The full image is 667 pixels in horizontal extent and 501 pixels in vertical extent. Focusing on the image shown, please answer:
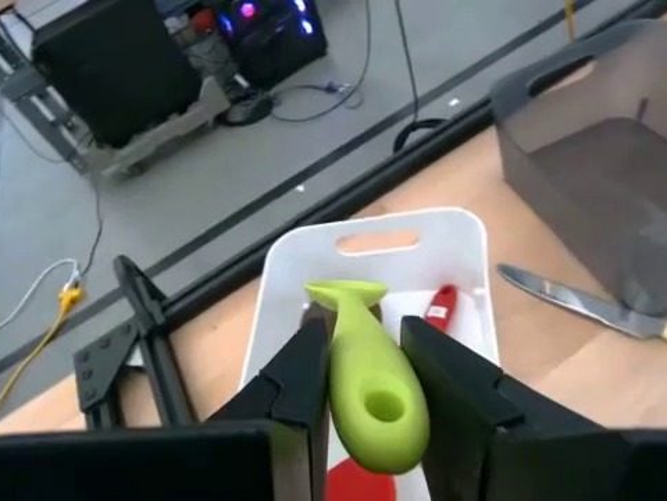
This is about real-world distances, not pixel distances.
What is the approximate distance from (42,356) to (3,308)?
1.416ft

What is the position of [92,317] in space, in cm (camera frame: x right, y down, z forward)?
(-89.4, 25.0, 163.7)

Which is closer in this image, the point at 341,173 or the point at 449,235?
the point at 449,235

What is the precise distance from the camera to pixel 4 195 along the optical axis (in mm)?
2469

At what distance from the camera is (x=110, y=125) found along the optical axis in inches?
80.41

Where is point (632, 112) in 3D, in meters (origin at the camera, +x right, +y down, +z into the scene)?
(0.248, -0.115, 0.376)

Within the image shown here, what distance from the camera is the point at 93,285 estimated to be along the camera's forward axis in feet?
5.736

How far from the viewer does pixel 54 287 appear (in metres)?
1.816

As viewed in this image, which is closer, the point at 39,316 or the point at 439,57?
the point at 39,316

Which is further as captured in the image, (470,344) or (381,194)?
(381,194)

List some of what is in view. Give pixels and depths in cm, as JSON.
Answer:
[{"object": "red utensil", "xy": [443, 305], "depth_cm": 30.2}, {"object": "green spoon", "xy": [364, 365], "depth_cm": 8.4}]

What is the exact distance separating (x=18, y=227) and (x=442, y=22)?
2.339m

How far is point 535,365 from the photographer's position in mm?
281

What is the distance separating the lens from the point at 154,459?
0.117ft

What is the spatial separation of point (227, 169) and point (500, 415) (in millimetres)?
2013

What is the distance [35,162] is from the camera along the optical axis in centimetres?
260.0

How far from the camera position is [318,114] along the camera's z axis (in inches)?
79.65

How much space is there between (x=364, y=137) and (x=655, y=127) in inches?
59.44
